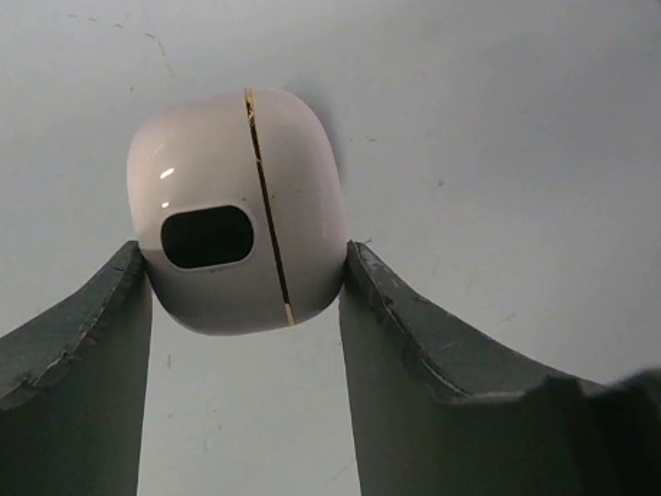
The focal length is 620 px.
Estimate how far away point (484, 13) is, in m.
0.444
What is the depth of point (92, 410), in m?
0.084
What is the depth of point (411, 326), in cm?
9.2
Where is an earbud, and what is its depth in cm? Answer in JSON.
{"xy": [235, 202], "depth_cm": 12.1}
